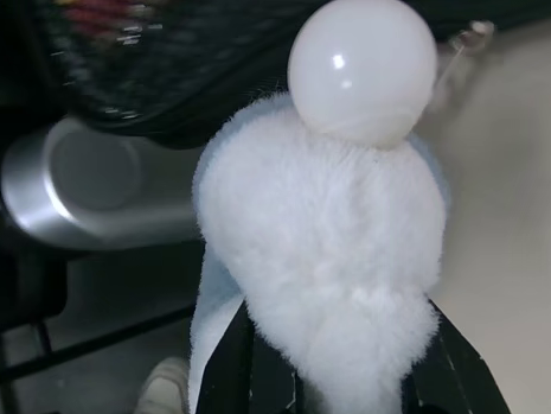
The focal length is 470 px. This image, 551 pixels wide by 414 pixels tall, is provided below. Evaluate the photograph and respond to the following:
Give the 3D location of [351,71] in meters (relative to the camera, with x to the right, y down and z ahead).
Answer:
(0.010, -0.018, 0.065)

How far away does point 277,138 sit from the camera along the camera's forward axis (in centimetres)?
7.0

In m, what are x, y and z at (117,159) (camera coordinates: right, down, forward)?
(-0.096, -0.029, 0.286)

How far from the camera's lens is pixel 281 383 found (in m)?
0.063

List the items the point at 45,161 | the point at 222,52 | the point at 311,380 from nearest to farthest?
the point at 311,380 → the point at 222,52 → the point at 45,161

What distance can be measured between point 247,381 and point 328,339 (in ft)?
0.042

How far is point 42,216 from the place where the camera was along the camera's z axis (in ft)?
0.847

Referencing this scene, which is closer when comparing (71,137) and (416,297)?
(416,297)

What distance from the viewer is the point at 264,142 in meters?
0.071

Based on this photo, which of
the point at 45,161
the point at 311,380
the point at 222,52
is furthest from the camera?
the point at 45,161

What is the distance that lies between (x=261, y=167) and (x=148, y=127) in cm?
9.9

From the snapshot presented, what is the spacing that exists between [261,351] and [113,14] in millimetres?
132

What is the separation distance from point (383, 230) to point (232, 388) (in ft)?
0.100

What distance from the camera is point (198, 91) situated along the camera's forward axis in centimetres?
15.0

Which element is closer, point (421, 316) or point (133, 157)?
point (421, 316)

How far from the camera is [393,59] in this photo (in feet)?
0.214

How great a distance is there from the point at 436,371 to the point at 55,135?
248mm

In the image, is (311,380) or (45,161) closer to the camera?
(311,380)

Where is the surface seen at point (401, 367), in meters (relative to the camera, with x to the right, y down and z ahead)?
(0.018, 0.023, 0.065)

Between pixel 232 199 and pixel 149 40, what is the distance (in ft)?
0.341

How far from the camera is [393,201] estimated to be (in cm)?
6.8

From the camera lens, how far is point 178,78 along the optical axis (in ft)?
0.493

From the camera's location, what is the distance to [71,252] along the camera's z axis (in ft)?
0.919
